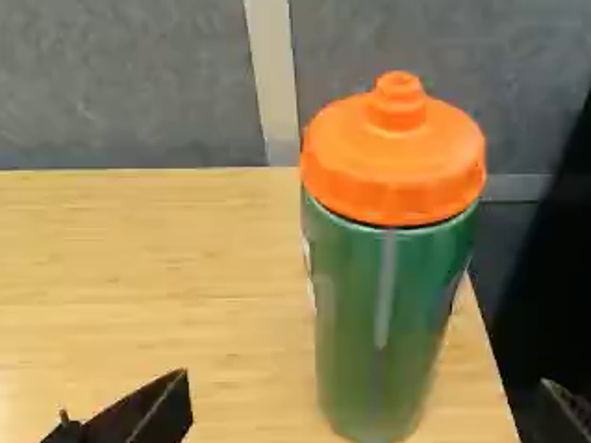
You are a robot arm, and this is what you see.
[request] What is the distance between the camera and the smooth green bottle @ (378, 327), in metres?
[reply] ~0.188 m
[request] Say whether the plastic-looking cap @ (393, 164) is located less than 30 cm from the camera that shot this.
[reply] yes
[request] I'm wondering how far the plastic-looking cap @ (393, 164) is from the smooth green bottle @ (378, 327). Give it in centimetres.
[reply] ~7.6 cm
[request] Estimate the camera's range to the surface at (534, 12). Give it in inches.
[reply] ~17.7 in
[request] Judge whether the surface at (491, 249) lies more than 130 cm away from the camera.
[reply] no
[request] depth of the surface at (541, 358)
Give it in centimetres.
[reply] ~57.1 cm
